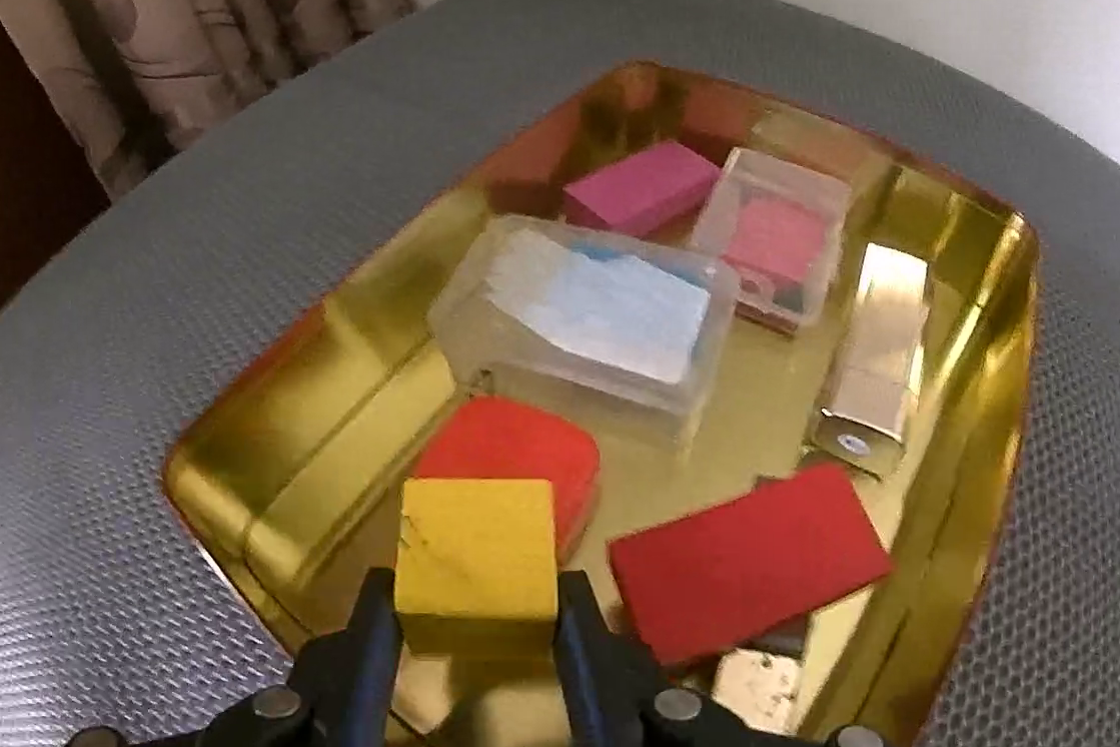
If this photo were rotated 90 degrees counterclockwise, would the red block @ x=715, y=578 be below or above the yellow wooden cube @ x=475, y=555? Answer: above
If the aim is to nudge the red block @ x=715, y=578 so it ends up further from the yellow wooden cube @ x=475, y=555, should the gripper contact the red block @ x=715, y=578 on its right or left side from the camera's perspective? Answer: left
